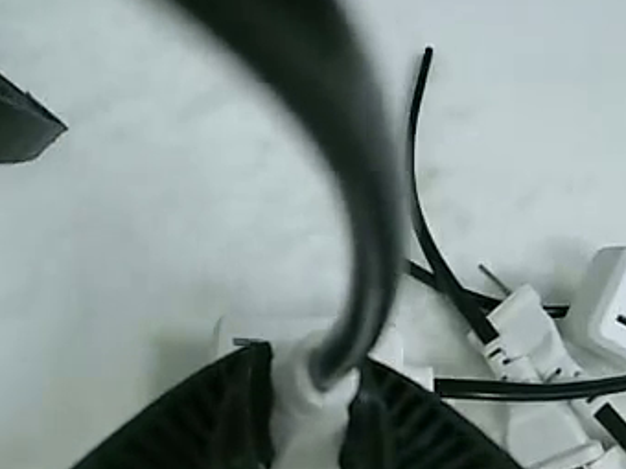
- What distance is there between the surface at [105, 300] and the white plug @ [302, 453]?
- 12.2 cm
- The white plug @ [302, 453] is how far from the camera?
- 12.2 cm
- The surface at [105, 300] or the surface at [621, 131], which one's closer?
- The surface at [105, 300]
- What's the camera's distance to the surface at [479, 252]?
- 25.3 cm
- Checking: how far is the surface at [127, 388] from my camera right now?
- 21.7 cm
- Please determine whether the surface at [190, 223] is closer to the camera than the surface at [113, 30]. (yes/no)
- Yes
